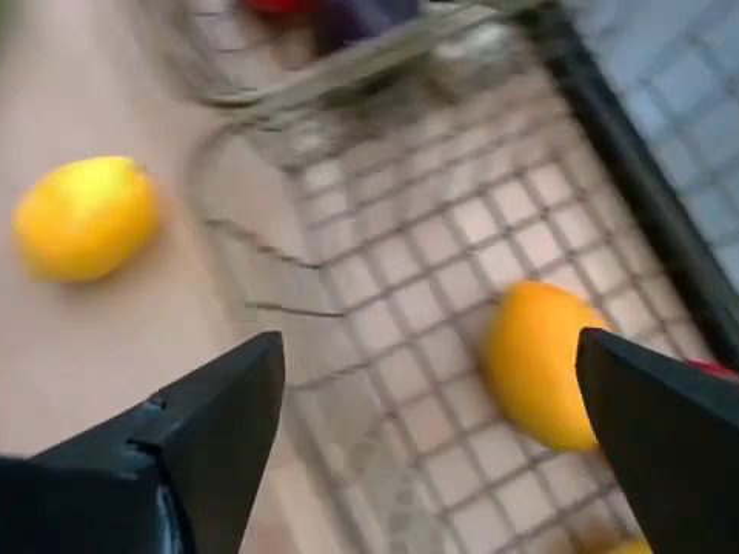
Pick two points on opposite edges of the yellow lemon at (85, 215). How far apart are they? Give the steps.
Real span ≈ 5.4 cm
Opposite edges: (73, 164), (101, 276)
Apparent span = √((101 − 73)² + (276 − 164)²) = 115 px
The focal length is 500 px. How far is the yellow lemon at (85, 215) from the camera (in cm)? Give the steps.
Distance from the camera = focal length × real span / apparent span = 500 × 5.4 / 115 = 23.5 cm
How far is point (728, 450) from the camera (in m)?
0.065
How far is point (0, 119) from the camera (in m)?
0.283
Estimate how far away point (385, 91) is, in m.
0.300
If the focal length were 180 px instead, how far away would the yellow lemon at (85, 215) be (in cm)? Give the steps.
Distance from the camera = focal length × real span / apparent span = 180 × 5.4 / 115 = 8.5 cm
